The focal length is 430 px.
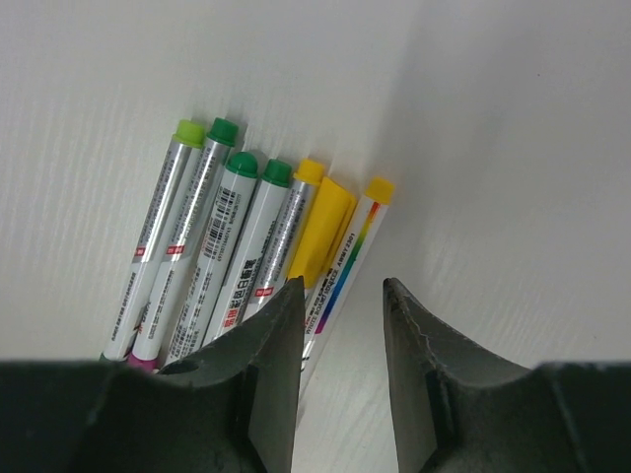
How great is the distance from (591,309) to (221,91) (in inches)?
6.55

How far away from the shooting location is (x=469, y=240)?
0.527 feet

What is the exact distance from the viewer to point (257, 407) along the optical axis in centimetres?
7.1

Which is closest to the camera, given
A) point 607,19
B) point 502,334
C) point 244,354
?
point 244,354

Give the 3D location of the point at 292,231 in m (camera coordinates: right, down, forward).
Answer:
(-0.008, -0.002, 0.157)

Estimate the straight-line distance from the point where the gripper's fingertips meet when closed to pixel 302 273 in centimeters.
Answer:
1.9

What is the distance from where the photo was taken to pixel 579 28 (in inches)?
5.55

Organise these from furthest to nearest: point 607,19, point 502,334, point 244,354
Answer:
1. point 502,334
2. point 607,19
3. point 244,354

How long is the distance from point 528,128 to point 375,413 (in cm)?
13.1

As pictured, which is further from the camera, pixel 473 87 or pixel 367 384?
pixel 367 384

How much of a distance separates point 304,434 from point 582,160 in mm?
159

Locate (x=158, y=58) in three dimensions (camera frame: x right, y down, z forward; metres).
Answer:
(-0.056, -0.064, 0.158)

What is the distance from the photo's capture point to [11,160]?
0.172 meters

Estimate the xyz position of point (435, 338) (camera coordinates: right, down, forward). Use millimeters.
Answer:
(26, 22, 89)

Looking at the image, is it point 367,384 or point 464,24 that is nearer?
point 464,24

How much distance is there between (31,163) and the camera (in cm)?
17.1

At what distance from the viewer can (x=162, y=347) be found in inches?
7.03

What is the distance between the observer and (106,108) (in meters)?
0.164

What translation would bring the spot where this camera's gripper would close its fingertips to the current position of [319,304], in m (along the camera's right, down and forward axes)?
(-0.008, 0.009, 0.015)

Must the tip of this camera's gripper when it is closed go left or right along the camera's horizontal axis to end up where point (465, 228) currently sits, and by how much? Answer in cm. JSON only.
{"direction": "right", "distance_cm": 4.8}

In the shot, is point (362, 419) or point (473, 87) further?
point (362, 419)

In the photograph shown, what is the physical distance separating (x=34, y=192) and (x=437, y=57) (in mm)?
162

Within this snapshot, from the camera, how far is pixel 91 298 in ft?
0.597

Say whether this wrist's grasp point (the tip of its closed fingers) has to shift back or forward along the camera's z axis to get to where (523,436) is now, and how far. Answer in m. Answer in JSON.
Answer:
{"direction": "back", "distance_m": 0.111}

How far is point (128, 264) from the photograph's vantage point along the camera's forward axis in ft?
0.581

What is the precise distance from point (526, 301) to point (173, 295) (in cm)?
13.9

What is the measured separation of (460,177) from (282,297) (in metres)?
0.082
